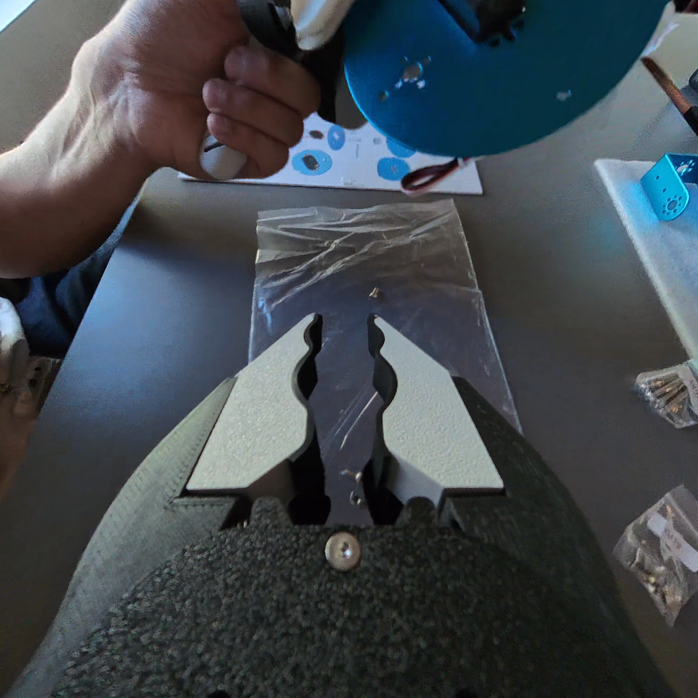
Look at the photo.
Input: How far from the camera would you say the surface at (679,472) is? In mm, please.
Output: Around 180 millimetres.
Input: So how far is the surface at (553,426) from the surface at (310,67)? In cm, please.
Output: That's roughly 26.3 centimetres.
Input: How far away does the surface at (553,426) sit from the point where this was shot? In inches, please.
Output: I'd say 7.5 inches.
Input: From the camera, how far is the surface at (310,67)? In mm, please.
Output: I'd say 168 millimetres.
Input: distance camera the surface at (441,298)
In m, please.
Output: It's 0.228 metres away.
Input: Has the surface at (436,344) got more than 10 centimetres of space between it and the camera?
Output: Yes.
